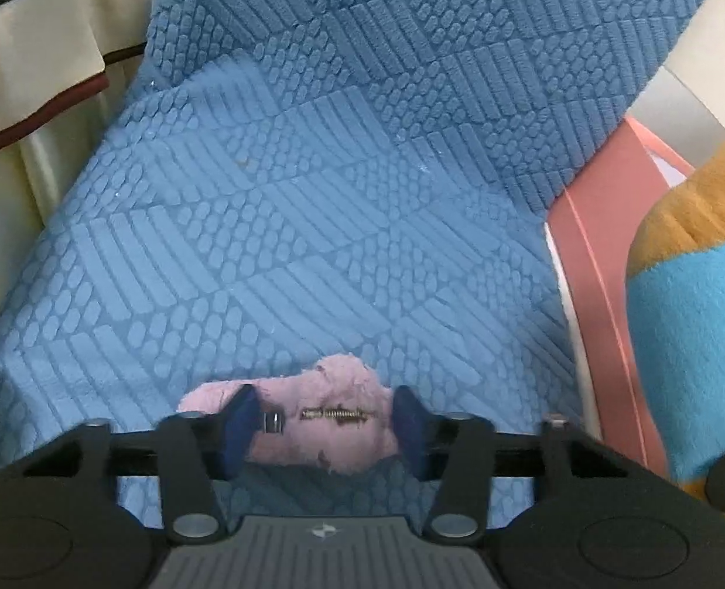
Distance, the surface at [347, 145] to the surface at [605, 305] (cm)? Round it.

23 centimetres

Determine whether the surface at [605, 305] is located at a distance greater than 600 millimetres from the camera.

no

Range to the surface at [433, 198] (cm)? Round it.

32 centimetres

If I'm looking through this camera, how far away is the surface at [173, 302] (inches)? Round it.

8 inches

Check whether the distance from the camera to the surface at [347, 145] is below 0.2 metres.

no

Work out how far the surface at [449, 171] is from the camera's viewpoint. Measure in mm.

346 millimetres

